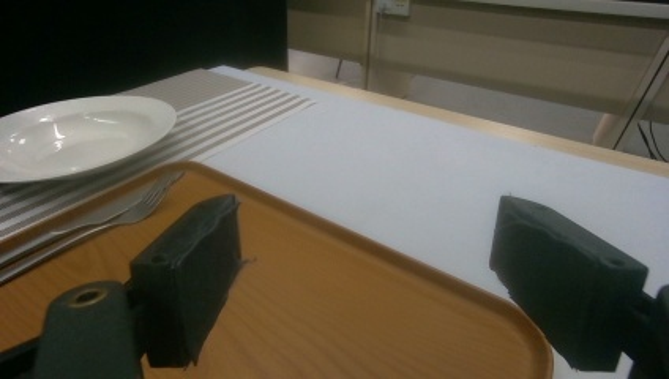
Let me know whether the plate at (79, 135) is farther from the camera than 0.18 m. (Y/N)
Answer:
Y
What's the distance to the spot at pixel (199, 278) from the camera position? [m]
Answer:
0.070 m
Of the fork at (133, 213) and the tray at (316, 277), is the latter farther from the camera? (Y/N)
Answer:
N
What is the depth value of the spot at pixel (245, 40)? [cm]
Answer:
106.9 cm
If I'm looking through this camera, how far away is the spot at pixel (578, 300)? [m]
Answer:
0.070 m
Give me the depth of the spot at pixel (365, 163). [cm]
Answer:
40.7 cm
